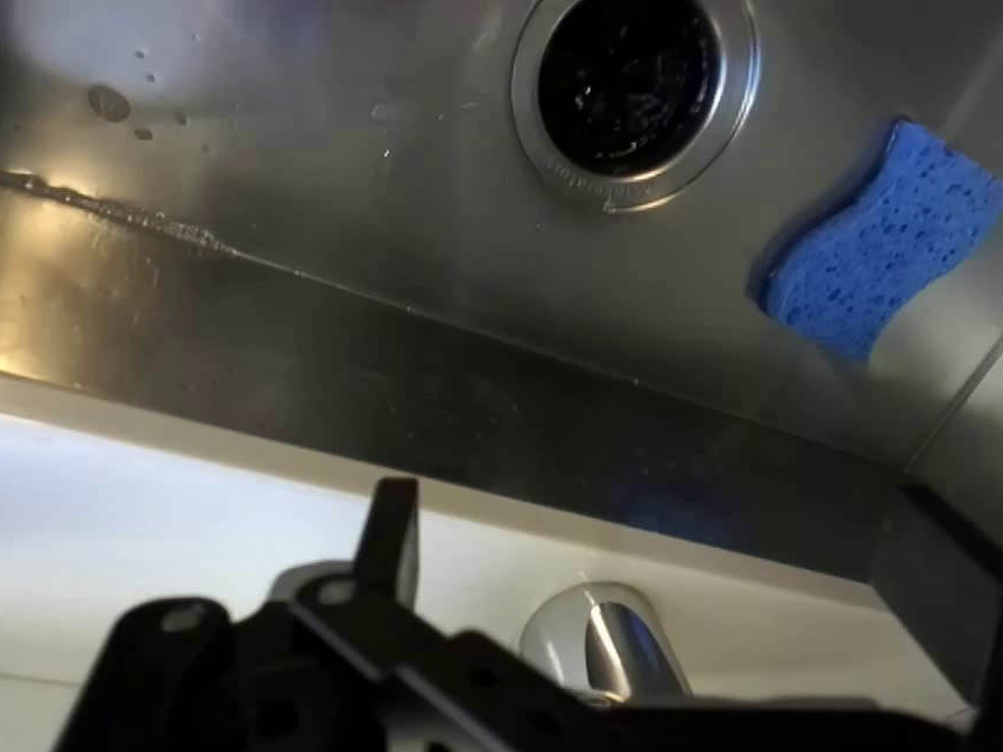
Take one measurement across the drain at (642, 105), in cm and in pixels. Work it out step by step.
Physical size ≈ 11.6 cm
Edge pixels: (513, 105), (748, 105)
Apparent size = 748 - 513 = 235 px
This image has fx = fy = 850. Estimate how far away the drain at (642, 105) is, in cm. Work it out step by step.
Distance from the camera = focal length * physical size / apparent size = 850 * 11.6 / 235 = 42.0 cm
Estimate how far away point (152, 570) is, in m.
0.26
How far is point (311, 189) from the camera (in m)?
0.38
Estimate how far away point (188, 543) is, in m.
0.26
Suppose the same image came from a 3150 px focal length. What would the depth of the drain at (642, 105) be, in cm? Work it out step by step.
Distance from the camera = focal length * physical size / apparent size = 3150 * 11.6 / 235 = 155.5 cm
